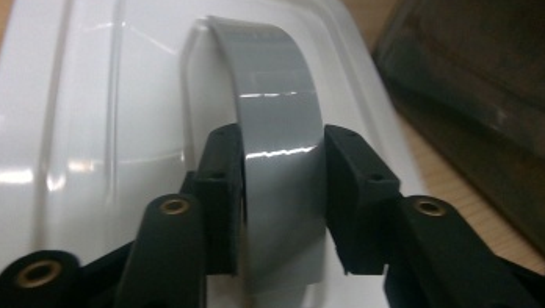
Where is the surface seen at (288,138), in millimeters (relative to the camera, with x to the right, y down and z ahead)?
(4, -4, 97)

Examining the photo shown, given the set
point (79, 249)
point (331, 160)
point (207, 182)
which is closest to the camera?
point (207, 182)

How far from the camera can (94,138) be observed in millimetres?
147

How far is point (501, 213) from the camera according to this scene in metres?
0.213

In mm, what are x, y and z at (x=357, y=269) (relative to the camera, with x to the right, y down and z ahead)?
(20, 28, 84)

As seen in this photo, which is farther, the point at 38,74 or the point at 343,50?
the point at 343,50

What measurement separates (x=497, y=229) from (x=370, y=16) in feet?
0.508

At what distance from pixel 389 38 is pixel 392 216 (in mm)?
172

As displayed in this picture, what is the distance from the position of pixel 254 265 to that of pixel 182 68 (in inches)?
4.71

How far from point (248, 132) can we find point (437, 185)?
15.6 cm

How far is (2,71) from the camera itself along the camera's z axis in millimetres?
151

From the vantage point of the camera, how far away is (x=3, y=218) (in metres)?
0.125

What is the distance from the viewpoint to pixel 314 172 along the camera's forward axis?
0.321 feet

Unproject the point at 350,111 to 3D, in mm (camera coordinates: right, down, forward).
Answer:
(42, -23, 188)

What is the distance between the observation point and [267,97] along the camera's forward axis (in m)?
0.101

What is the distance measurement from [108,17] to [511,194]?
24.8 cm

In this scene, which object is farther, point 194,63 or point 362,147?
point 194,63

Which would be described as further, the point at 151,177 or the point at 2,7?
the point at 2,7

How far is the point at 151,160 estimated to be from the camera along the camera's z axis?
0.150 m

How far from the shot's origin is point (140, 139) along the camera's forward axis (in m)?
0.153

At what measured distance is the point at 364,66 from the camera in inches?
8.19

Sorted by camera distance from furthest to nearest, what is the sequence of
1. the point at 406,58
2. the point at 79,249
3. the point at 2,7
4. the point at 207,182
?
1. the point at 406,58
2. the point at 2,7
3. the point at 79,249
4. the point at 207,182
